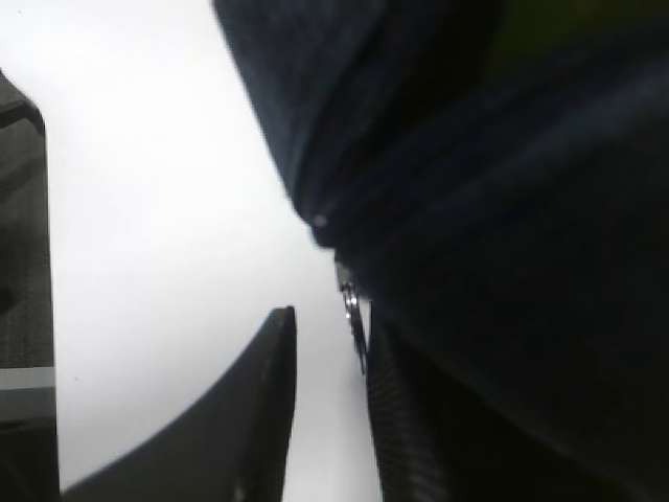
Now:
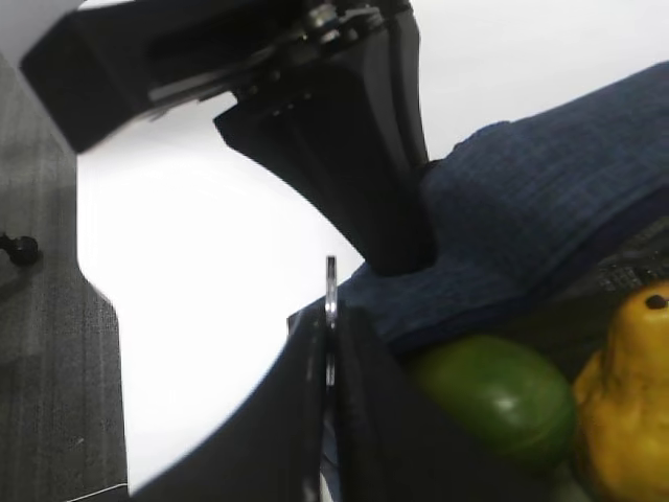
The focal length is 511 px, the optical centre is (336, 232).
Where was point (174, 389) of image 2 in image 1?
[116, 214]
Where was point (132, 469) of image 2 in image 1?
[57, 317]
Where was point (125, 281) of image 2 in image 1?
[56, 79]
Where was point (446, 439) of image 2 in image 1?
on the gripper
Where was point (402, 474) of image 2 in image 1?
on the gripper
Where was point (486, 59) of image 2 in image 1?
out of view
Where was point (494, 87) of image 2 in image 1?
out of view
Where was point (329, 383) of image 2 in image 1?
on the gripper
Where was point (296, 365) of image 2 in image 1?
on the gripper
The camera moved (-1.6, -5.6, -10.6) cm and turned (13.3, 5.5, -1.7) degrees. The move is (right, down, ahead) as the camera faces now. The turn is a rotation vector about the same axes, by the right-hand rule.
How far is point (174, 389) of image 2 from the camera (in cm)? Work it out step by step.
Match in image 1: (116, 214)
Lens distortion: small
Corrected for the turn = (116, 214) rotated by (-13.3, -5.5, 1.7) degrees = (49, 328)
Disparity in x = 49 − 174 = -125 px
Pixels from centre = 49 − 336 = -287 px
Depth = (focal length × move right − pixels from centre × move ahead) / disparity = (511 × (-1.6) − (-287) × (-10.6)) / (-125) = (-817.6 − 3042.2) / (-125) = -3859.8 / (-125) = 30.9 cm
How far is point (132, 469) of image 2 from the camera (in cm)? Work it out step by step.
Match in image 1: (57, 317)
Lens distortion: small
Corrected for the turn = (57, 317) rotated by (-13.3, -5.5, 1.7) degrees = (-38, 446)
Disparity in x = -38 − 132 = -170 px
Pixels from centre = -38 − 336 = -374 px
Depth = (focal length × move right − pixels from centre × move ahead) / disparity = (511 × (-1.6) − (-374) × (-10.6)) / (-170) = (-817.6 − 3964.4) / (-170) = -4782 / (-170) = 28.1 cm
